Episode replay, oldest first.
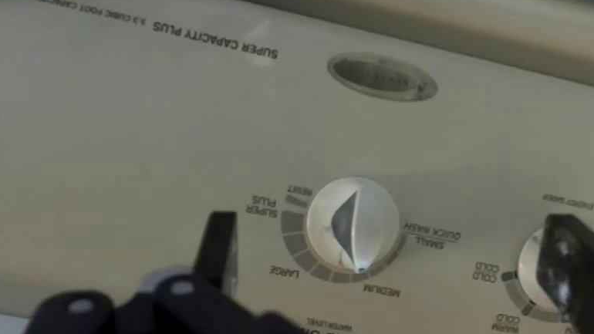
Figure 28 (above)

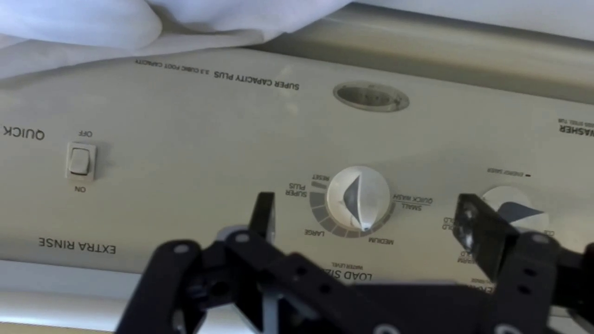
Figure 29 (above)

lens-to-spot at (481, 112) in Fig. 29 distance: 225 millimeters
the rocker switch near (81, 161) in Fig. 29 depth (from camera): 201 millimeters
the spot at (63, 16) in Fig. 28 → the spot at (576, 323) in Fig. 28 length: 209 millimeters
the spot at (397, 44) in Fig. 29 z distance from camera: 232 millimeters
